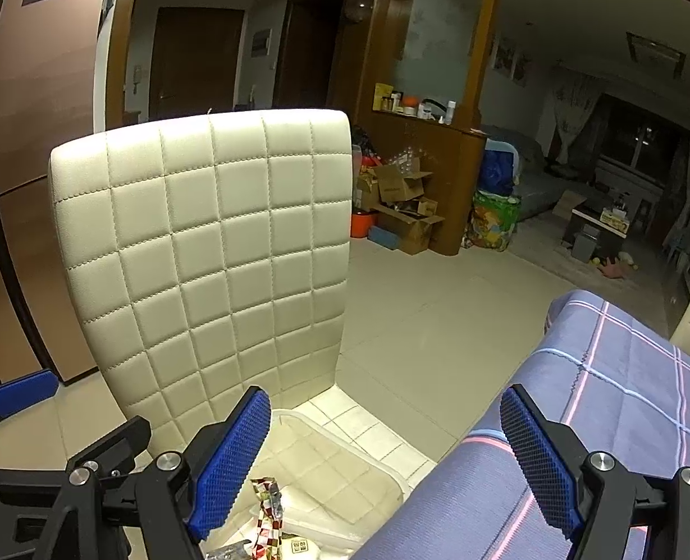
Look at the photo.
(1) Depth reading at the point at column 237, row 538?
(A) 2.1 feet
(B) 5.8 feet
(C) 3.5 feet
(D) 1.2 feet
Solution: D
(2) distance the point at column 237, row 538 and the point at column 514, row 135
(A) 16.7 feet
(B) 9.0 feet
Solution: A
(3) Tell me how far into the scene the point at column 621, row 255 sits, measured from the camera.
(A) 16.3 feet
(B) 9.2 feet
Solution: B
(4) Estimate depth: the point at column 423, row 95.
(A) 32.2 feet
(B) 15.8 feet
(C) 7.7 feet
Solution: C
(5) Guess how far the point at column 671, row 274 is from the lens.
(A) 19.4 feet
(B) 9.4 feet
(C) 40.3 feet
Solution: B
